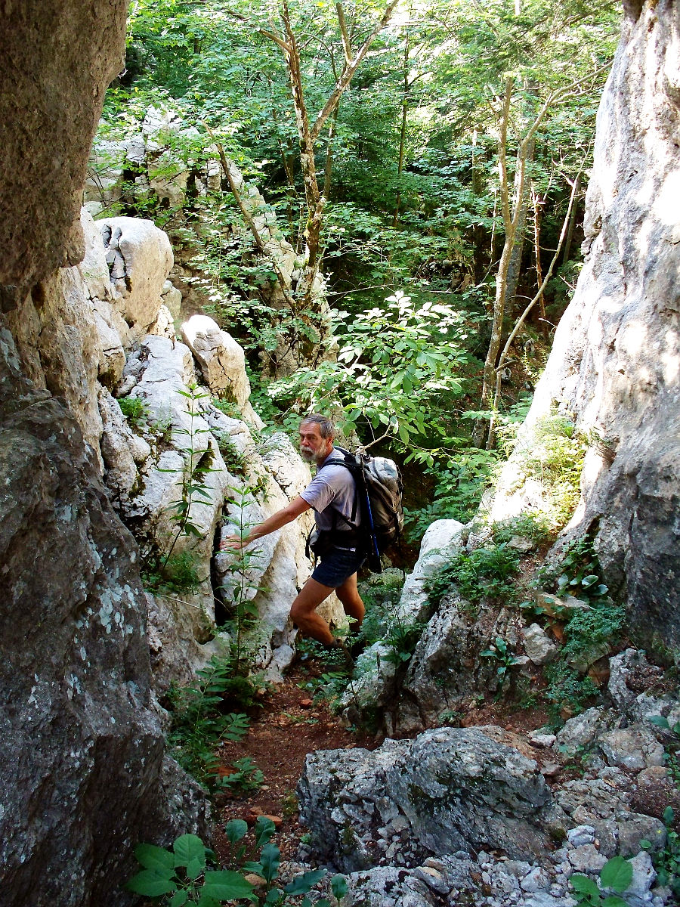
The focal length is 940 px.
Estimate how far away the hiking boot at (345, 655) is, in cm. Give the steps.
Edge pixels: (335, 638), (352, 668)
Physical span ≈ 18.4 cm
Apparent span = sqrt((352 - 335)^2 + (668 - 638)^2) = 34 px
Depth = focal length * physical span / apparent span = 940 * 18.4 / 34 = 508.7 cm
